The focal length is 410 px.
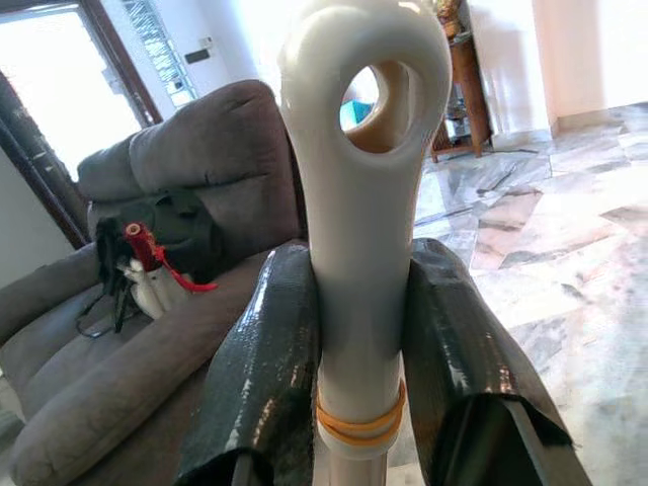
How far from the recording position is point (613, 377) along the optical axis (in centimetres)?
86.1

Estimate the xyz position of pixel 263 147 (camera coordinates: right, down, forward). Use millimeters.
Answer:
(-130, -198, 845)

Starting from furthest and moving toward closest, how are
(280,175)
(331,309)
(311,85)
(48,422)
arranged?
(280,175) → (48,422) → (331,309) → (311,85)

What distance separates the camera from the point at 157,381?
28.17 inches

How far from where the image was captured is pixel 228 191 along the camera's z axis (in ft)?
2.919

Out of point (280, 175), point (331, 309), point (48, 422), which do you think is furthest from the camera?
point (280, 175)

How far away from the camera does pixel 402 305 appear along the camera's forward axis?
0.085 metres

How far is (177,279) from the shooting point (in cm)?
79.4

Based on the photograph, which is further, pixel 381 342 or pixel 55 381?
pixel 55 381

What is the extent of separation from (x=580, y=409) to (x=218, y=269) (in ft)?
2.618

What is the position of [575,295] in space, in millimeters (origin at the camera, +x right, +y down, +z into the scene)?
(667, 138, 1095)

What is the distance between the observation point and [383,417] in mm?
99

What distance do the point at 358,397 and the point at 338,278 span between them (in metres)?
0.034

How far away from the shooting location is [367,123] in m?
0.069

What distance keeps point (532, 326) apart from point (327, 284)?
1.133 m

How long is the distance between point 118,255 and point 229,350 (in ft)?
3.431

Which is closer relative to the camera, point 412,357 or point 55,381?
point 412,357

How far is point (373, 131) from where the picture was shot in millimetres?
68

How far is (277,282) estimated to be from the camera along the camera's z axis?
7.6 cm

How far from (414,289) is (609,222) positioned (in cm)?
152.0

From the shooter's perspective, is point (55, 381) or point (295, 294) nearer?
point (295, 294)

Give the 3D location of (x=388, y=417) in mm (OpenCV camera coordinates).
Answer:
(15, 42, 100)
